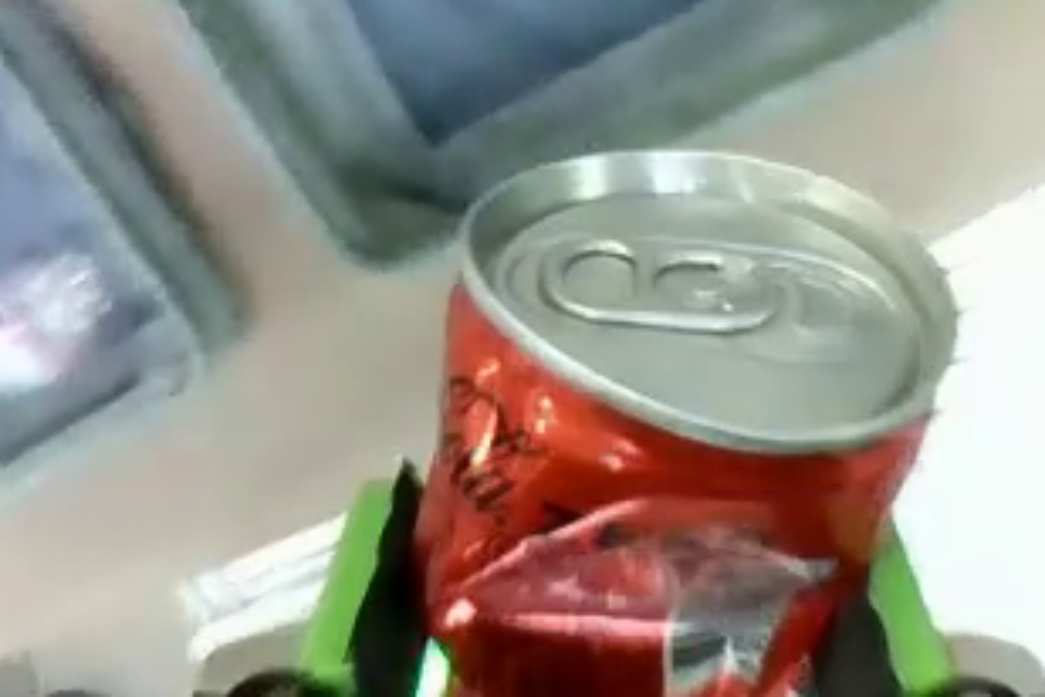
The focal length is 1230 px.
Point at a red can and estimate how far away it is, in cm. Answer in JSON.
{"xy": [698, 346], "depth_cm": 11.4}
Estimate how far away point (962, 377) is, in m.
0.739
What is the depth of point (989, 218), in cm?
55.1
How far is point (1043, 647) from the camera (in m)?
0.816
